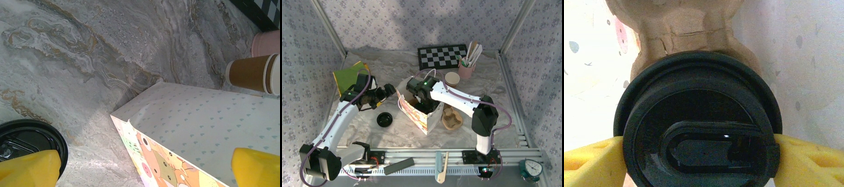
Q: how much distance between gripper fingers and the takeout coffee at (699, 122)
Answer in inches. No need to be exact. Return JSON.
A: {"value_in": 1}
